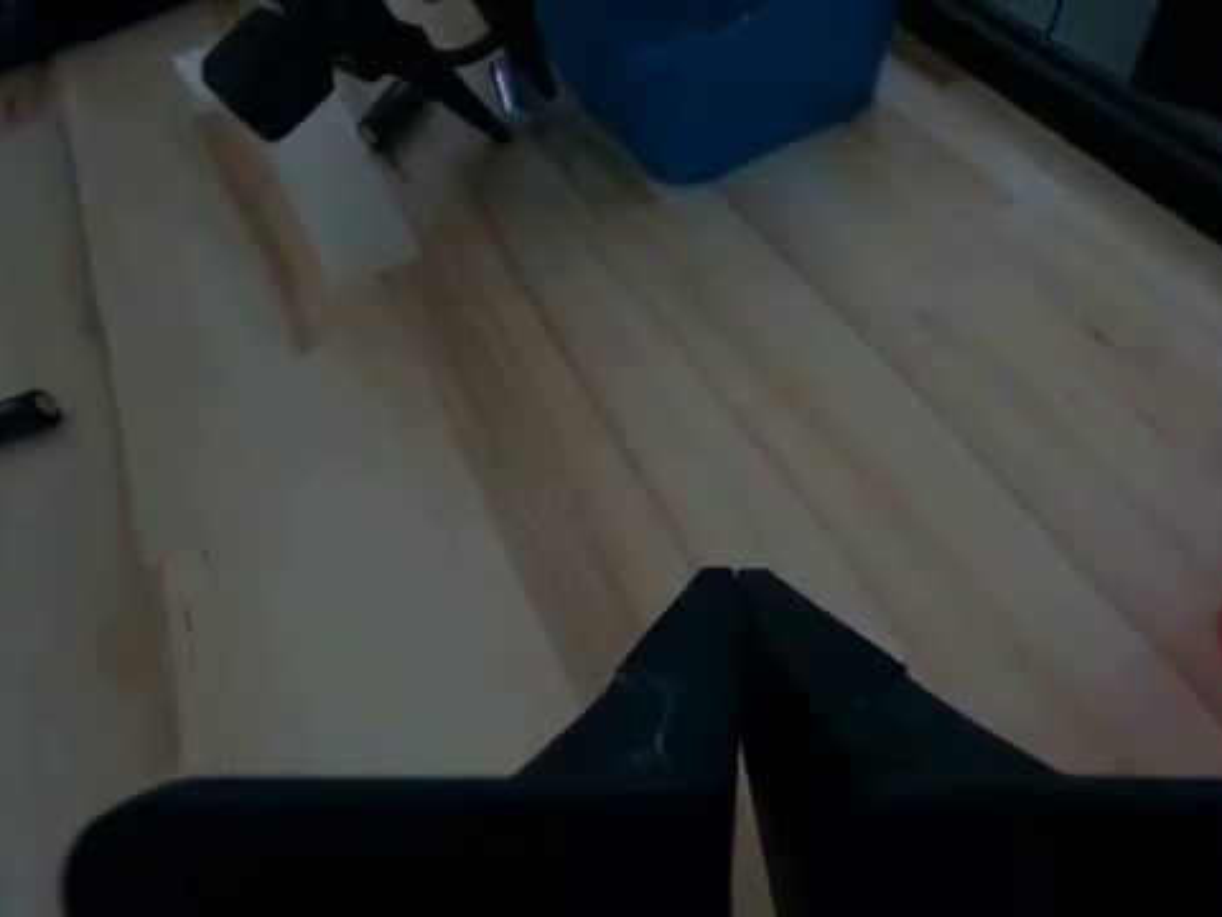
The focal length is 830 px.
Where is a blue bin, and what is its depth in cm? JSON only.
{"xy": [711, 77], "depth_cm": 30.6}
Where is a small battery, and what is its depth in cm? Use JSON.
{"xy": [21, 416], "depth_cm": 31.2}
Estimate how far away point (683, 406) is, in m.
0.285
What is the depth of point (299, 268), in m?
0.352
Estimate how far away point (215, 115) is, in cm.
43.0
